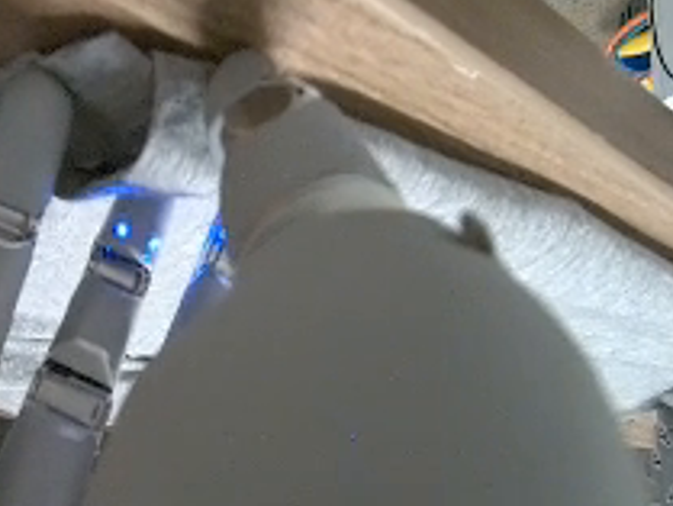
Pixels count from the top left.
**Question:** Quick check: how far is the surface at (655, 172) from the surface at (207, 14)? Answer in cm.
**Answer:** Around 13.1 centimetres, point to point.

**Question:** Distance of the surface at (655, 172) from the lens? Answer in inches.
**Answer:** Close to 8.7 inches.

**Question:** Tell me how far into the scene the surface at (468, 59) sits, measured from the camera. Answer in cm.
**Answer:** 15.8 centimetres or so.

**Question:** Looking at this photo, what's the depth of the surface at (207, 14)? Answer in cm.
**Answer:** Looks like 13.3 centimetres.

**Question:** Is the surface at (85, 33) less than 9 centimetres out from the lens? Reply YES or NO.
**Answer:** NO

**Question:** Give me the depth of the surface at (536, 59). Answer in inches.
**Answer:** The depth is 6.9 inches.

